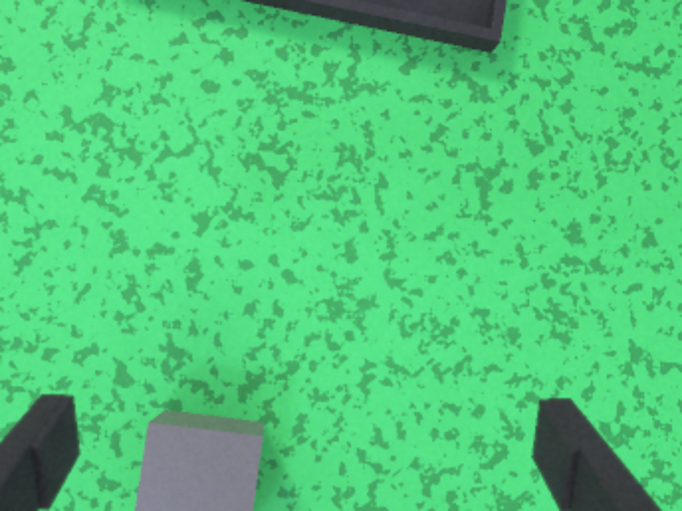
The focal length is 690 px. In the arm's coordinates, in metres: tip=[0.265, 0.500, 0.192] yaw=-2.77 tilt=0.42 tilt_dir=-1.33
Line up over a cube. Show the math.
Cube: at (199, 482)
Going straight down, the gripper lands at: (287, 381)
Error right in the image ≈ -0.032 m
Error up in the image ≈ -0.033 m
Image right, in the arm's axes = (cos(yaw), sin(yaw)) = (cos(-2.77), sin(-2.77)) = (-0.932, -0.363)
Image up, in the arm's axes = (-sin(yaw), cos(yaw)) = (0.363, -0.932)
Move = error right × image right + error up × image up = -0.032 × (-0.932, -0.363) + (-0.033) × (0.363, -0.932) = (0.018, 0.042) m
Target = tip + move = (0.265, 0.500) + (0.018, 0.042) = (0.283, 0.542) m
Length of the move = √(0.018² + 0.042²) = 0.046 m
Lined up before moving (within 0.02 m)? 0.046 ≥ 0.02, so no
